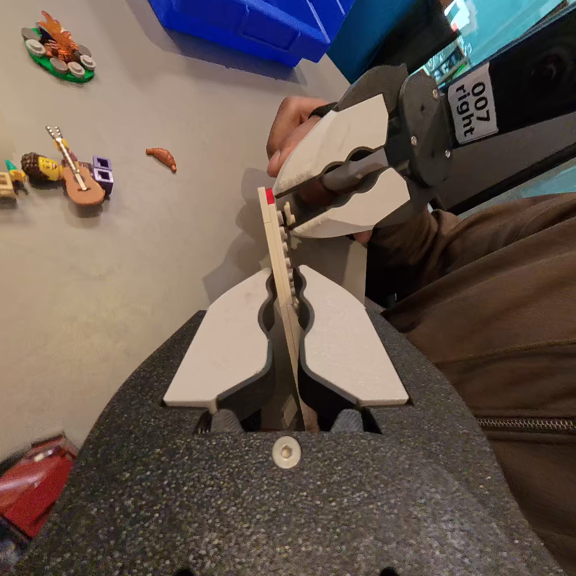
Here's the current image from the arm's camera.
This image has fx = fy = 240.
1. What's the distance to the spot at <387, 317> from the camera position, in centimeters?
about 34.9 cm
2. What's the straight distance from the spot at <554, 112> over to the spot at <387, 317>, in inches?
about 10.2 in
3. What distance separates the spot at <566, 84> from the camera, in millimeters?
about 118 mm
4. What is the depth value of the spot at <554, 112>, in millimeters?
about 127 mm
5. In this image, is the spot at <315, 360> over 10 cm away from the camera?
no
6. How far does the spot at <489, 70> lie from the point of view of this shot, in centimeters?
about 14.1 cm
